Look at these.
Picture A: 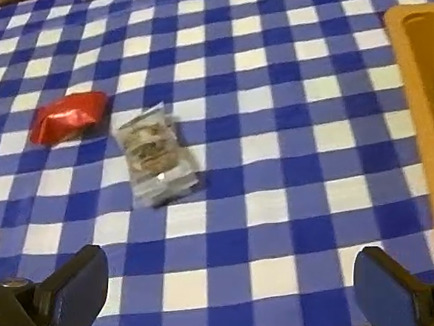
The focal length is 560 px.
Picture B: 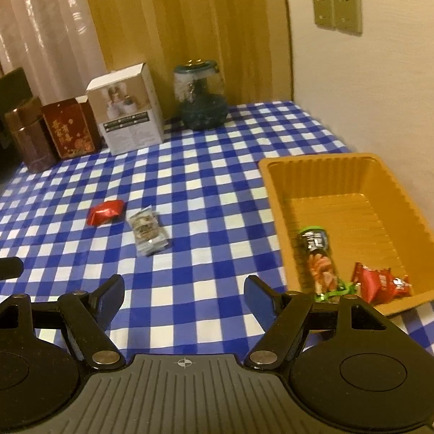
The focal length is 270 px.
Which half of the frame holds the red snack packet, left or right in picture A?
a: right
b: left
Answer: b
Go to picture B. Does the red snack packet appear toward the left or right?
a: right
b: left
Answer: b
